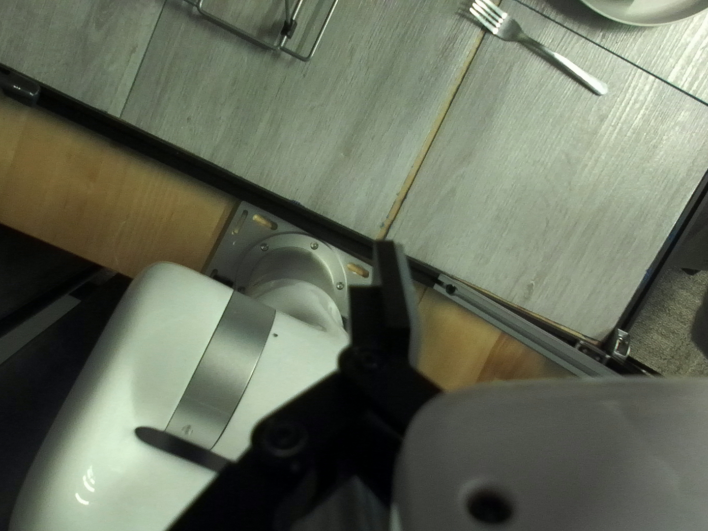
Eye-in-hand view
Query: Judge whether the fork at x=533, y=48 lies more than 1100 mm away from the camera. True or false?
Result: False
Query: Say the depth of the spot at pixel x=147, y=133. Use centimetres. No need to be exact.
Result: 56 cm
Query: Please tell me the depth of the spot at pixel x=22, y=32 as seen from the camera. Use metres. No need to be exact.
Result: 0.53 m
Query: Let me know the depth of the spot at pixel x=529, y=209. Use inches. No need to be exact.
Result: 24 in
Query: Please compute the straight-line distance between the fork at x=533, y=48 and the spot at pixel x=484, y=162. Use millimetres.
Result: 129 mm
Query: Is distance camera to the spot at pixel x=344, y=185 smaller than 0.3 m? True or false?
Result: False
